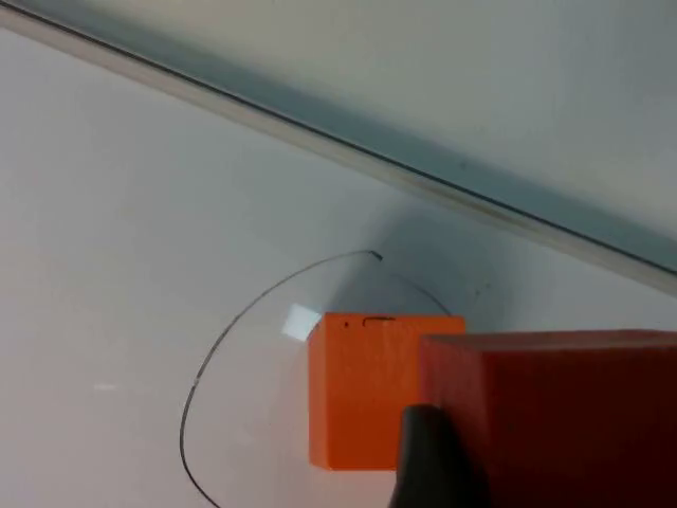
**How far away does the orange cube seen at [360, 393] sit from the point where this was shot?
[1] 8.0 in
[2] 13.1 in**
[1]

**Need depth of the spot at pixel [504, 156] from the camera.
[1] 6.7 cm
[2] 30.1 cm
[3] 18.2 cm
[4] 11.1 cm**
[2]

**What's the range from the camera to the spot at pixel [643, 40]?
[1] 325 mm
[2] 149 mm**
[1]

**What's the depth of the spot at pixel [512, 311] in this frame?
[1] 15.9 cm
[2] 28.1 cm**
[2]

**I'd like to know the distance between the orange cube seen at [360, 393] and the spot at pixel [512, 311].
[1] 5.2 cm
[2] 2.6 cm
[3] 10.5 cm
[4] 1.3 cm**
[3]

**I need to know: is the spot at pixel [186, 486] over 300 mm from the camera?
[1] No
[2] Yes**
[1]

